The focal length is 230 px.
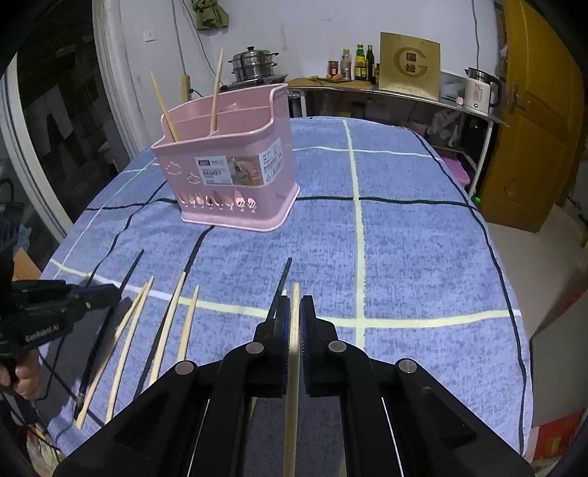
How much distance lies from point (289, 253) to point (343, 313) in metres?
0.078

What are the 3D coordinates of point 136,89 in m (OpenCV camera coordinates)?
(-0.798, -0.803, 0.730)

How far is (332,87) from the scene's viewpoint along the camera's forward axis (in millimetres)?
848

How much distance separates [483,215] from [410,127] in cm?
75.5

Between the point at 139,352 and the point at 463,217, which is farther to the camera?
the point at 463,217

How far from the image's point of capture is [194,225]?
25.9 centimetres

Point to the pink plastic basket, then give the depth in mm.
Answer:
(235, 176), 203 mm

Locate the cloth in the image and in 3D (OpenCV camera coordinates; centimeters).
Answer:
(423, 257), at (12.5, 1.1, 19.1)

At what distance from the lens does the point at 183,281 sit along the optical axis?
0.205 meters

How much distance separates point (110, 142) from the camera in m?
1.300

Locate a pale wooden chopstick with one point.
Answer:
(292, 385)

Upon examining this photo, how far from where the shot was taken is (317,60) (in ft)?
3.556

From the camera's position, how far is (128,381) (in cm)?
13.4

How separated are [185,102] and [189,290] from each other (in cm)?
137.1

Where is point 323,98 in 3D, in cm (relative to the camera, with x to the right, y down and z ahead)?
(18.9, -90.9, 116.3)

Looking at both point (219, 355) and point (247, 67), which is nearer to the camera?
point (219, 355)

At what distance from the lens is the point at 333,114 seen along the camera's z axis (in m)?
1.230

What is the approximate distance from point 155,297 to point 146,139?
3.898 ft

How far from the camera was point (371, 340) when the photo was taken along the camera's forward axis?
15.0 cm

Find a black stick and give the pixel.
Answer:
(280, 290)
